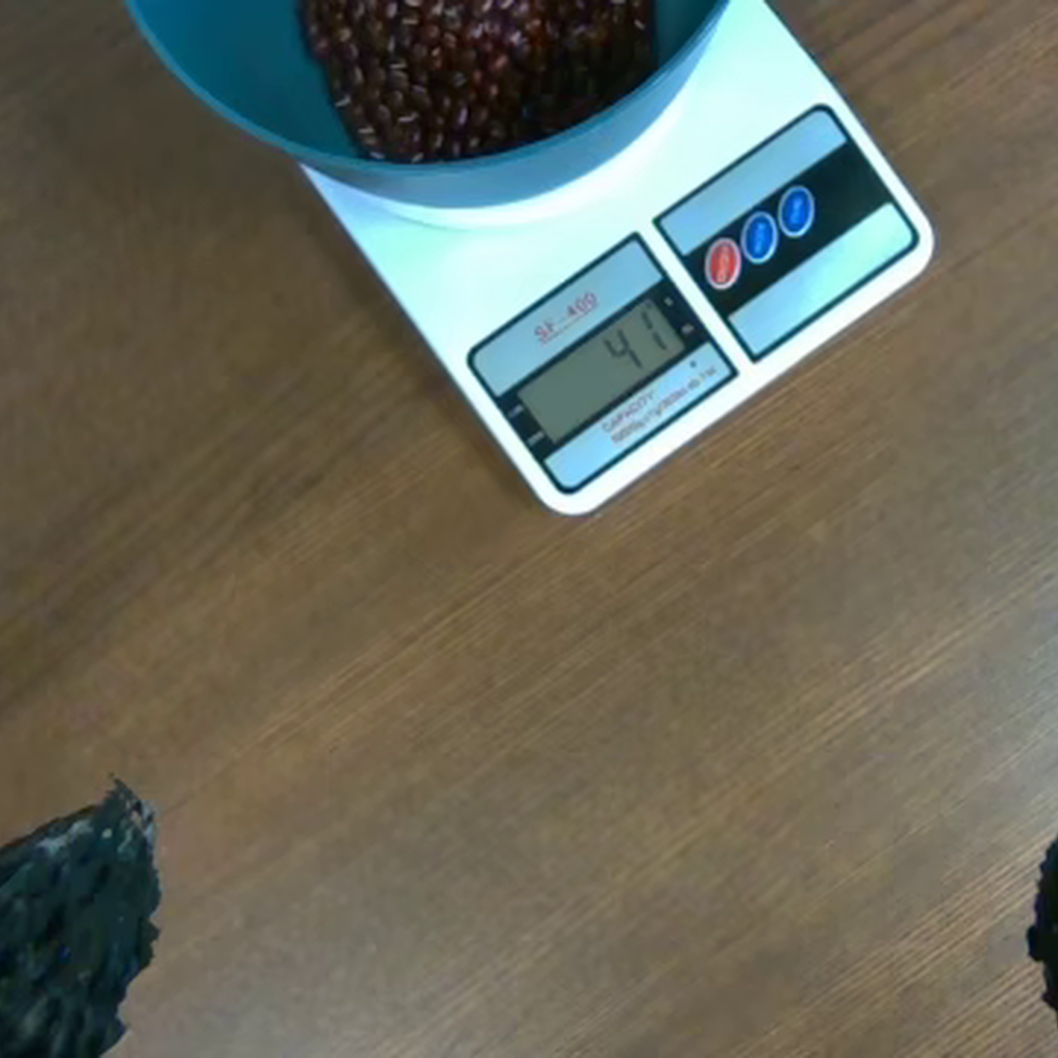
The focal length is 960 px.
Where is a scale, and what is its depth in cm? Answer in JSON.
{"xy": [615, 304], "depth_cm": 30.2}
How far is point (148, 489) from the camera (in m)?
0.323
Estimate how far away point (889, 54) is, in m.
0.328
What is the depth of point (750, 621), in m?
0.312
